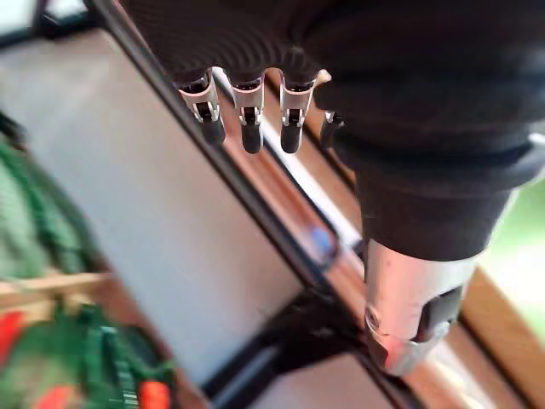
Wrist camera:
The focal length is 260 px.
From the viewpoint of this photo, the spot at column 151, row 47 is 75 mm away.
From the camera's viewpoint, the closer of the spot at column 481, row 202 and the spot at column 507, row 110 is the spot at column 507, row 110.
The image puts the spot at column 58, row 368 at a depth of 276 mm.
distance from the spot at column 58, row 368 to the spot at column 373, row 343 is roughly 334 mm
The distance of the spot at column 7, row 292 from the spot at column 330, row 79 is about 392 mm.
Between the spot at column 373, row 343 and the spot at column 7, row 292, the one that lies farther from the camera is the spot at column 7, row 292.
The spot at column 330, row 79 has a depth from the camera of 62 mm.
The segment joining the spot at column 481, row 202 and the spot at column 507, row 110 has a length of 34 mm.
